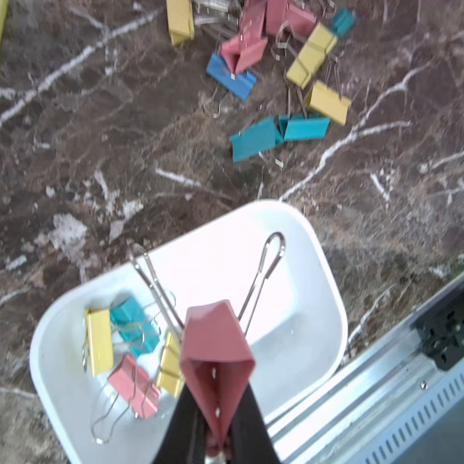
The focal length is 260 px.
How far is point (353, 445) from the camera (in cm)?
30.7
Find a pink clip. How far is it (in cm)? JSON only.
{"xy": [140, 397], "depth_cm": 23.3}
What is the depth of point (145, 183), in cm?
26.6
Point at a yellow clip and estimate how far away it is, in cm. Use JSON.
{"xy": [323, 100], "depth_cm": 29.0}
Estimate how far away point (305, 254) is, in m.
0.249
